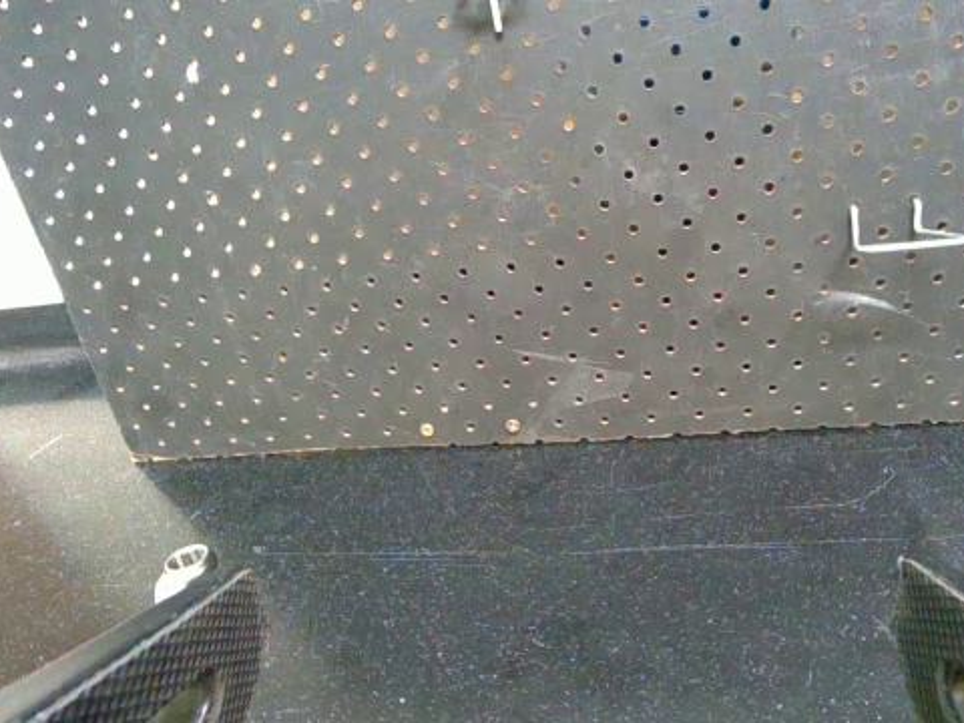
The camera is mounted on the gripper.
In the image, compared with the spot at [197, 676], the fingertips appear higher.
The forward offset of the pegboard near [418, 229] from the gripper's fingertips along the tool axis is 256mm.
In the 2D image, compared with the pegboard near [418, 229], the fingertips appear lower.
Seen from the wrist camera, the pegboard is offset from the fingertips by 91mm to the left.
